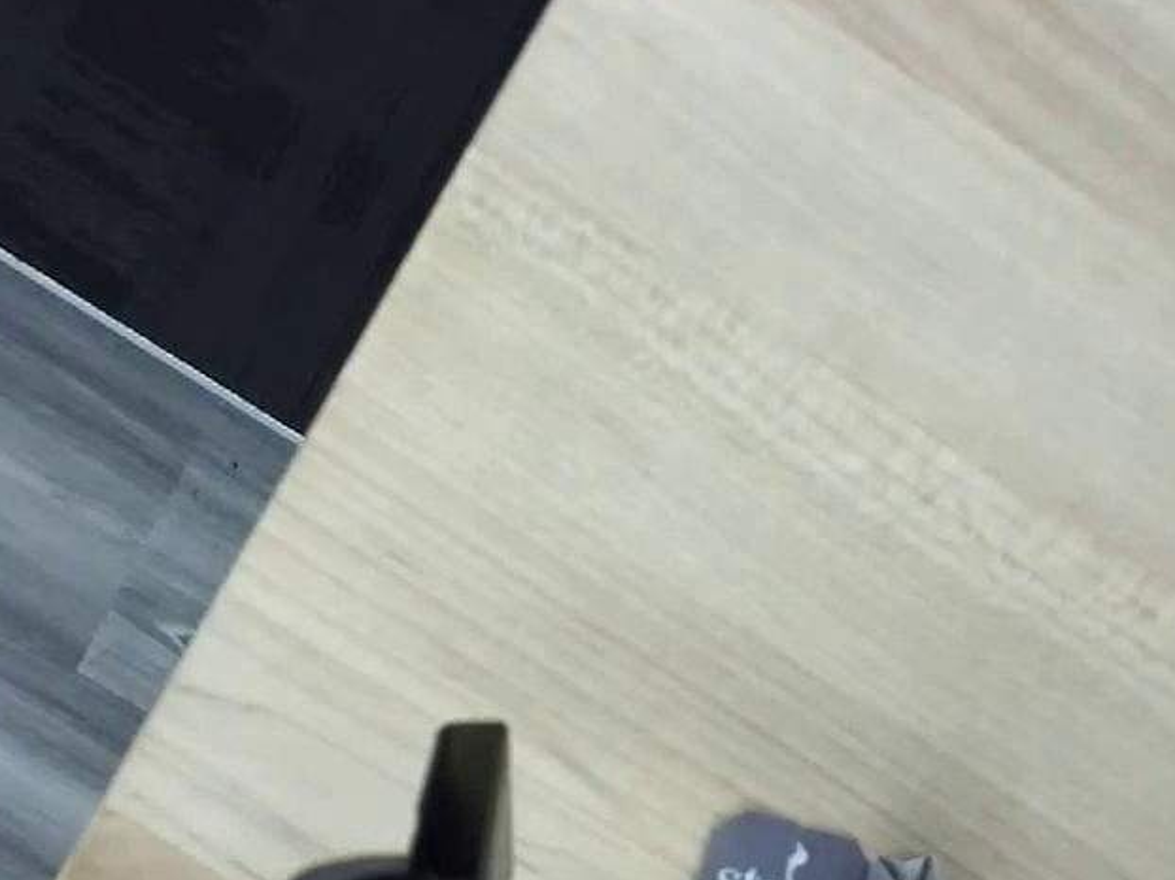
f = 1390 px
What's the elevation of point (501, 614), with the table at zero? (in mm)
0
